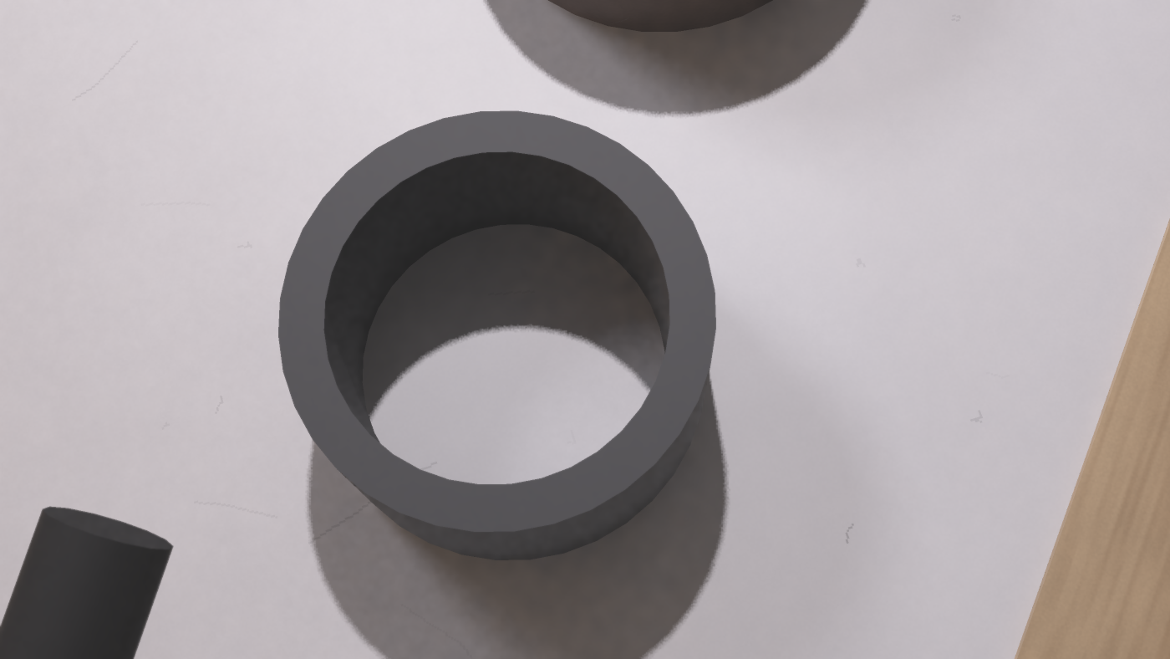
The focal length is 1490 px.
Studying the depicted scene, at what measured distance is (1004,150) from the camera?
384 millimetres

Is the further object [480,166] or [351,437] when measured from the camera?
[480,166]

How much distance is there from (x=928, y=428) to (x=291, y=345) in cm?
15.5

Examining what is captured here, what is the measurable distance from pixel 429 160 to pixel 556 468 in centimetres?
8.3

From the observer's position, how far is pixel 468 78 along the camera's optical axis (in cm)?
39.4

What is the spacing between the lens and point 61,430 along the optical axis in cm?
37.2

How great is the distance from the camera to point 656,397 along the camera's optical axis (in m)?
0.320

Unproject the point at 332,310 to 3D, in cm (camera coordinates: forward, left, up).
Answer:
(33.6, 5.7, 0.4)

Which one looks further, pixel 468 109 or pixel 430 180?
pixel 468 109

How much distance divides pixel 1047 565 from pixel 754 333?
8.9 centimetres

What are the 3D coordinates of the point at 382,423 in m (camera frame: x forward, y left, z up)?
(0.369, 0.050, -0.023)

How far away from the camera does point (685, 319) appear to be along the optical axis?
1.064 feet

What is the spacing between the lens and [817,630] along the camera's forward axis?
0.352 meters

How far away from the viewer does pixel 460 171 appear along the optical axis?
345 mm

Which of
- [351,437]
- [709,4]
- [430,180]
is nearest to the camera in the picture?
[351,437]

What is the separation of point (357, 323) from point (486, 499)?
6.9 cm

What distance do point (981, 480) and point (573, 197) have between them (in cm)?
12.0

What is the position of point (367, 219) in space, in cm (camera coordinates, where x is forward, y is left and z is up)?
(33.6, 4.9, 2.5)

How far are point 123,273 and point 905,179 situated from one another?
0.664 ft

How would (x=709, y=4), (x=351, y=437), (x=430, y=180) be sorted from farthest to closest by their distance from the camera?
(x=709, y=4), (x=430, y=180), (x=351, y=437)

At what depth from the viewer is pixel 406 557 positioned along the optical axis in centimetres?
36.0

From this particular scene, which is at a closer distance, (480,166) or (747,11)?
(480,166)

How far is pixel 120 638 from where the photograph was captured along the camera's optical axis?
0.241 metres
